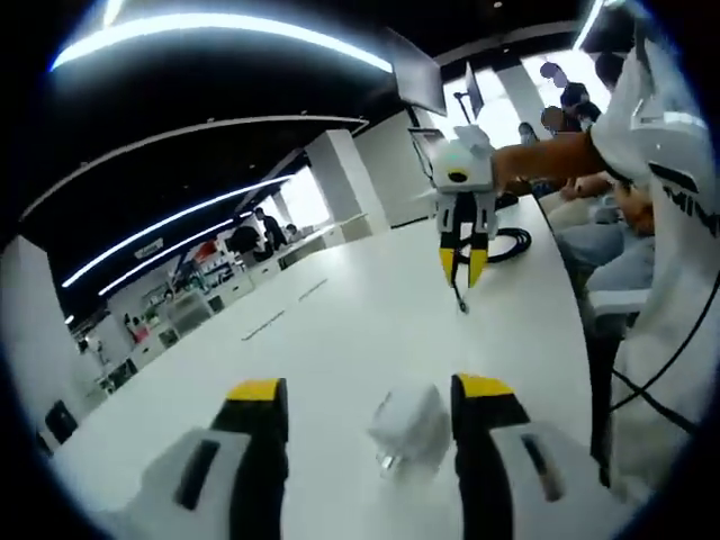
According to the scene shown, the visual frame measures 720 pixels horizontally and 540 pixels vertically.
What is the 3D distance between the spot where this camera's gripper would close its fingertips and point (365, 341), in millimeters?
181

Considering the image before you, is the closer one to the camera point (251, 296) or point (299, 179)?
point (251, 296)

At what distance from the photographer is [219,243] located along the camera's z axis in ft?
17.16

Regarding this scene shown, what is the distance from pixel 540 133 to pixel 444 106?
4.08m

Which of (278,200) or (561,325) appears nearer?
(561,325)

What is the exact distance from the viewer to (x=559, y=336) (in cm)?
15.1

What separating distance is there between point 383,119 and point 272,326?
19.592 feet

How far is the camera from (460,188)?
27.5cm

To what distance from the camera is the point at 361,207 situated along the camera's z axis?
187.21 inches

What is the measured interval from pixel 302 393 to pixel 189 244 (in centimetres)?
654.9

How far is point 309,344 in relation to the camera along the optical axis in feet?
1.15

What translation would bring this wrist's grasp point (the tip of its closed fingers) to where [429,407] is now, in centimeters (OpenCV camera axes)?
(4.4, 3.9, 0.7)

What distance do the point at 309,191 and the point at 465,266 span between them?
19.984ft

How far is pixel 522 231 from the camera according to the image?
0.37 m

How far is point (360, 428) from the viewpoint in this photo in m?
0.17

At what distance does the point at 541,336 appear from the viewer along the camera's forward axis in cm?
16.5

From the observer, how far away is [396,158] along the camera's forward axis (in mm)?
5092

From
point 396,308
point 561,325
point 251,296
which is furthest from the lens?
point 251,296

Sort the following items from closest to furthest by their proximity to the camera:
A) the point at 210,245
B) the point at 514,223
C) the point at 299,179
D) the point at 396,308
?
the point at 396,308 < the point at 514,223 < the point at 210,245 < the point at 299,179

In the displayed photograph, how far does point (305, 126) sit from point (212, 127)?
6.733ft

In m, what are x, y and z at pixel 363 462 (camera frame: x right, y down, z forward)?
(-0.001, 0.144, 0.133)

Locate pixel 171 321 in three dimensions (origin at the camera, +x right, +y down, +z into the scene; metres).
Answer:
(-1.704, 0.454, 1.532)

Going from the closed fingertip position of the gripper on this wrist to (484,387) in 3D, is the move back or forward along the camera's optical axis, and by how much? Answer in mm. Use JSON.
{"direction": "back", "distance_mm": 39}

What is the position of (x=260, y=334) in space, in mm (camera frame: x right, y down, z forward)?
(-230, 143, 472)

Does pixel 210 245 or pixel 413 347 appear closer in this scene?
pixel 413 347

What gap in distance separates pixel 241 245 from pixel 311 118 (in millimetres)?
2530

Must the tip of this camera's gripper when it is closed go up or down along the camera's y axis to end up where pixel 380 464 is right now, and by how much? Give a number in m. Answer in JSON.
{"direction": "down", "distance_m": 0.089}
